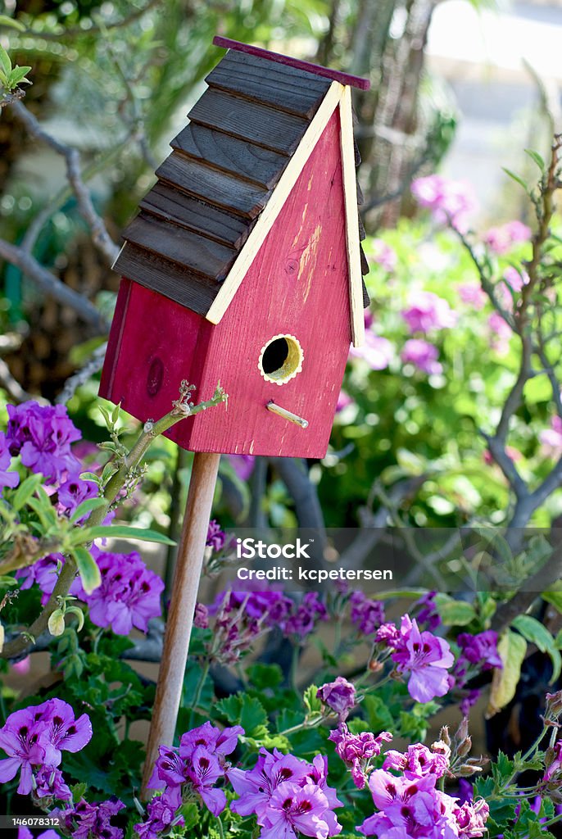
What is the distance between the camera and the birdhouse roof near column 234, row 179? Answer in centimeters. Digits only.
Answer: 81.9
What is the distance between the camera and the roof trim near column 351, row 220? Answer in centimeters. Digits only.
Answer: 85.1
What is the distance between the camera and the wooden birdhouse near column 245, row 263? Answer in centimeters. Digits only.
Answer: 80.6
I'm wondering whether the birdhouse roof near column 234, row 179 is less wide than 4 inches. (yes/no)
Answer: No
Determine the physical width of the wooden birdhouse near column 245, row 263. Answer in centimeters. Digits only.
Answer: 14.3
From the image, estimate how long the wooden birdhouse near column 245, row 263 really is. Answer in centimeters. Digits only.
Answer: 23.9
